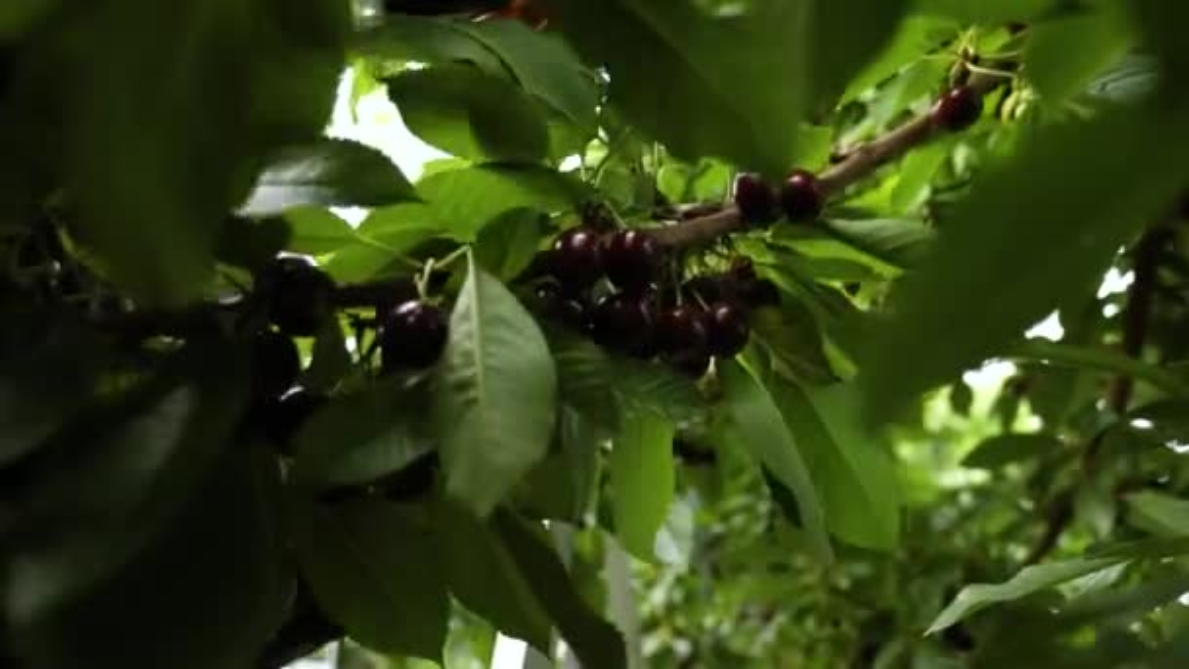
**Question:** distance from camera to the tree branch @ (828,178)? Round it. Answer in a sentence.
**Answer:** Looking through the camera, the tree branch @ (828,178) is about 96 centimeters away.

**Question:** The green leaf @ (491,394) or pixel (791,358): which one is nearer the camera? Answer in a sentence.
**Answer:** Of the green leaf @ (491,394) and pixel (791,358), the lower depth value goes to the green leaf @ (491,394).

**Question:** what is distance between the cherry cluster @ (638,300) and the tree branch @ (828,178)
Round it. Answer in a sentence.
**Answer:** The direct distance between the cherry cluster @ (638,300) and the tree branch @ (828,178) works out to 18 centimeters.

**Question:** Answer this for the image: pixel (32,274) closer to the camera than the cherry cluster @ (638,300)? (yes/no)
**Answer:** yes

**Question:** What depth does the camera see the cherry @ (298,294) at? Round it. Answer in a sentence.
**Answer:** From the viewpoint of this photo, the cherry @ (298,294) is 75 centimeters away.

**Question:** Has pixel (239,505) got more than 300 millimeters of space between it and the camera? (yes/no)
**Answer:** yes

